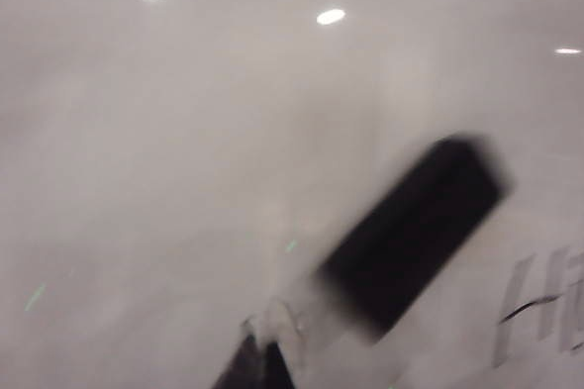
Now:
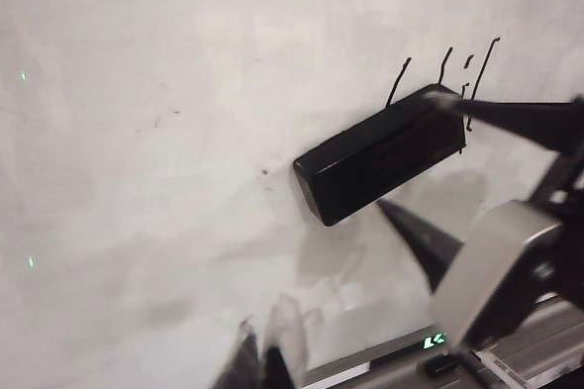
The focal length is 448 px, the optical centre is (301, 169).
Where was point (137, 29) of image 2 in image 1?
[312, 226]
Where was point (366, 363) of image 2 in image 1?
out of view
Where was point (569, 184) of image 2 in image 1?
moved
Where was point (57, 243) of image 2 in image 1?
out of view
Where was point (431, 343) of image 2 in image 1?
out of view
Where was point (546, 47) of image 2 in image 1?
out of view
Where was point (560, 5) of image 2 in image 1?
out of view
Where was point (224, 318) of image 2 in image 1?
out of view
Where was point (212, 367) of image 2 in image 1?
out of view
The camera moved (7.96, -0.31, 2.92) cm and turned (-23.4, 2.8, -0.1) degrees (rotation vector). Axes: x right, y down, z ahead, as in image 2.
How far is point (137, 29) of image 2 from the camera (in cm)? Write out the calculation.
Same point in image 1: (312, 226)
Lens distortion: small
Corrected for the turn = (312, 226) rotated by (23.4, -2.8, 0.1) degrees = (290, 39)
Parallax in x = 290 - 137 = 153 px
Pixels from centre = 290 - 301 = -11 px
Depth = (focal length · move right - pixels from centre · move ahead) / parallax = (448 · 7.96 - (-11) · 2.92) / 153 = (3566.08 - (-32.12)) / 153 = 3598.2 / 153 = 23.5 cm
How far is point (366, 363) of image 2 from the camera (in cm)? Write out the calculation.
Same point in image 1: out of view, so can't triangulate
Estimated depth ≈ 46.4 cm
